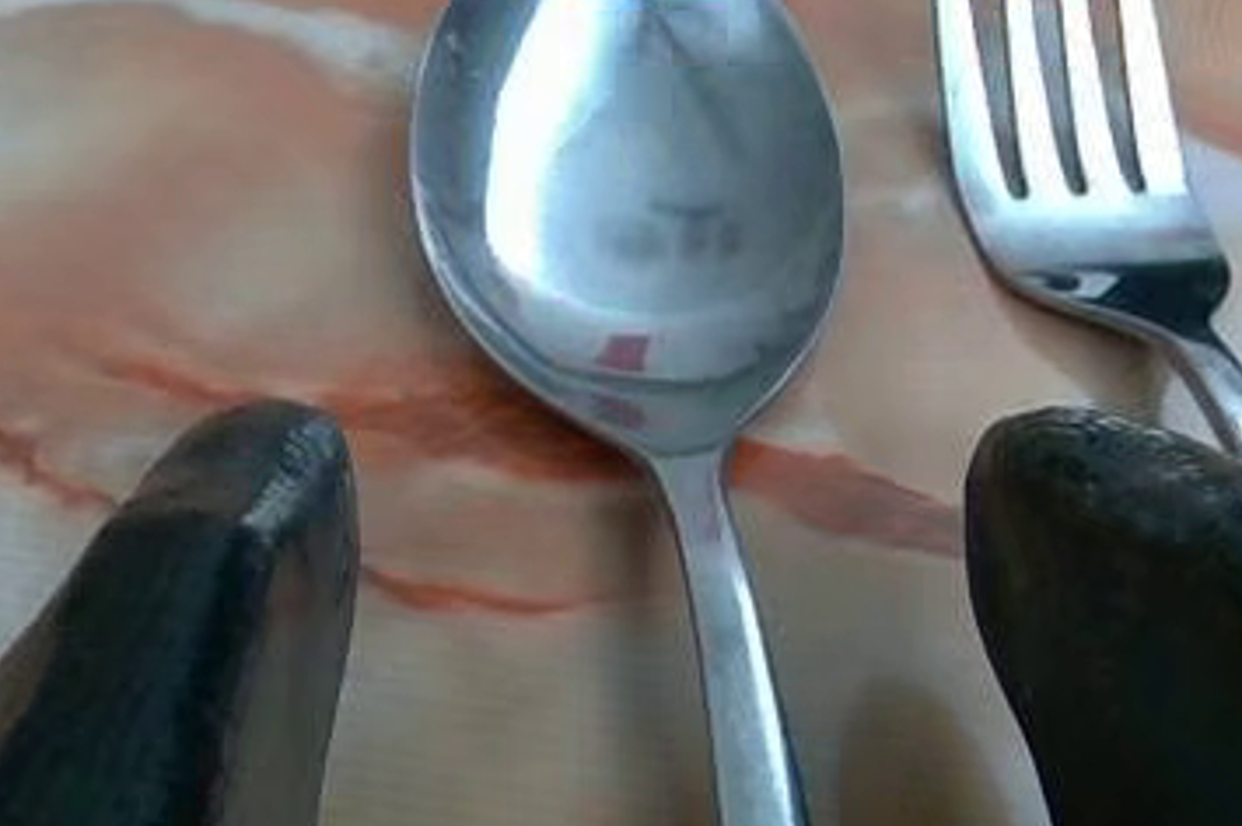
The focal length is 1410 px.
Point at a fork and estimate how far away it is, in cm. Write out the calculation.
Pixel: (1121, 250)
Opposite edges: (973, 232), (1185, 168)
Size in pixels = √((1185 − 973)² + (232 − 168)²) = 221 px
Physical size ≈ 2.3 cm
Depth = focal length × physical size / size in pixels = 1410 × 2.3 / 221 = 14.7 cm
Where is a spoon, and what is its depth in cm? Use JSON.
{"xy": [624, 134], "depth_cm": 12.9}
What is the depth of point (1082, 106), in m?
0.149
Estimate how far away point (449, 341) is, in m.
0.136
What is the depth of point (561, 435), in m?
0.128
